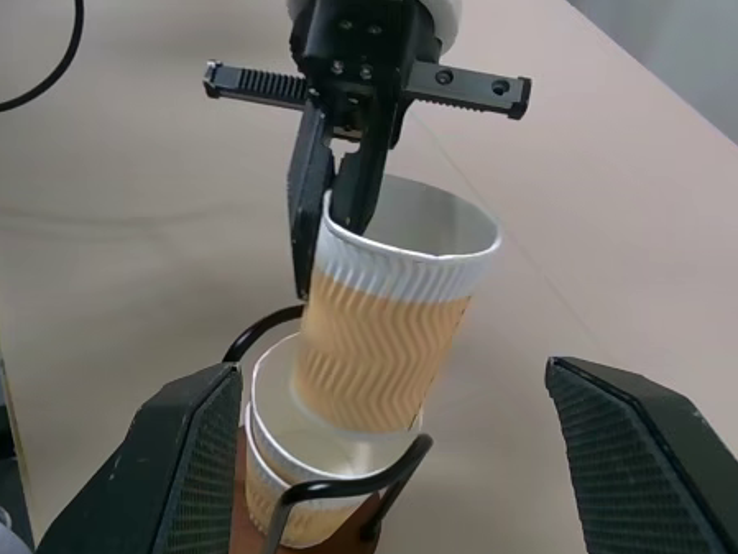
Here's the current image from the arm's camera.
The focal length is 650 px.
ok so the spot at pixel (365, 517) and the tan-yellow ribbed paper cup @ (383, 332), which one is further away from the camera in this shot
spot at pixel (365, 517)

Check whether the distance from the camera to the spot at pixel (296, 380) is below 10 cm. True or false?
false

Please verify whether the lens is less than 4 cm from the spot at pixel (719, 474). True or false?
false

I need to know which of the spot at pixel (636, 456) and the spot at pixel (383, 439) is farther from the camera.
spot at pixel (383, 439)

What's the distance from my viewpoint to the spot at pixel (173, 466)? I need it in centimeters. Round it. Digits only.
7

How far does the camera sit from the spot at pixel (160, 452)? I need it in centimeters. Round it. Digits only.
7

